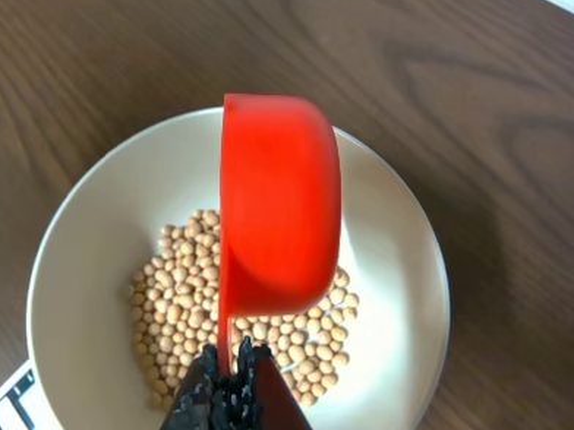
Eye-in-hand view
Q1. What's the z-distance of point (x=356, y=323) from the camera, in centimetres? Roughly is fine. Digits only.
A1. 24

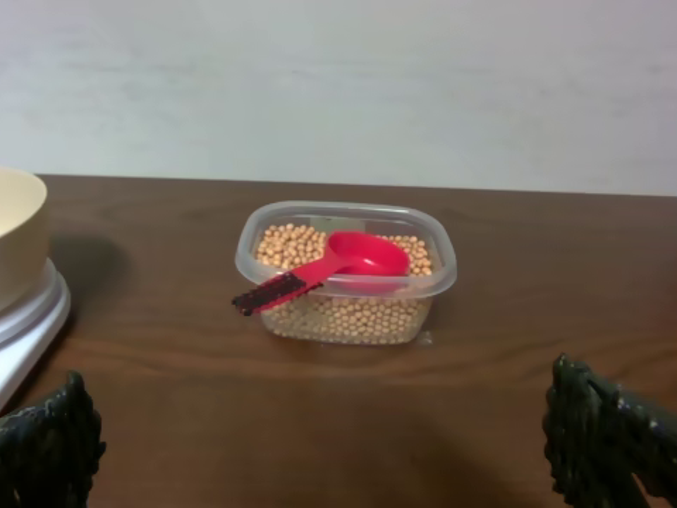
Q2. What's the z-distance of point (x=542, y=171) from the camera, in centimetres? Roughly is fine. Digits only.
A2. 62

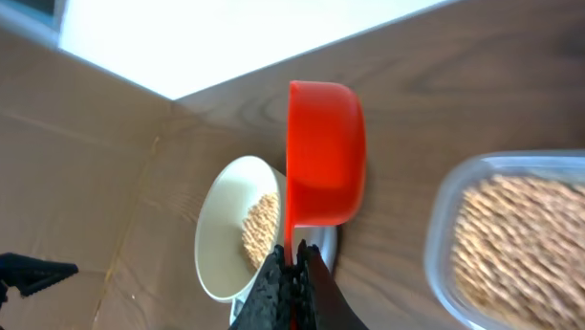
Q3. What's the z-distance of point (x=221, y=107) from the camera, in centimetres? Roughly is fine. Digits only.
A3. 74

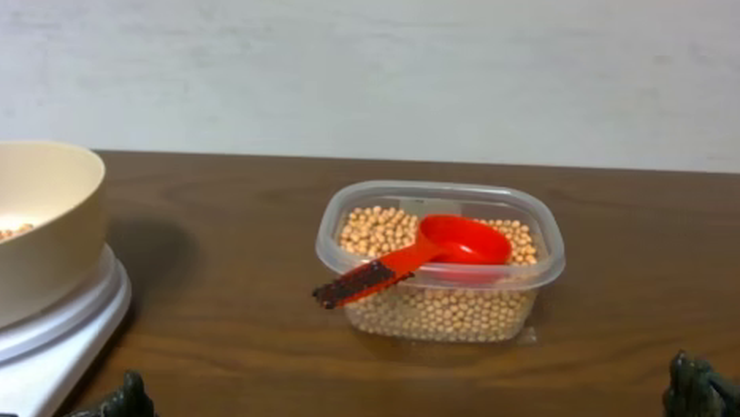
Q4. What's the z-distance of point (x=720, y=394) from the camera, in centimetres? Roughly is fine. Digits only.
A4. 7

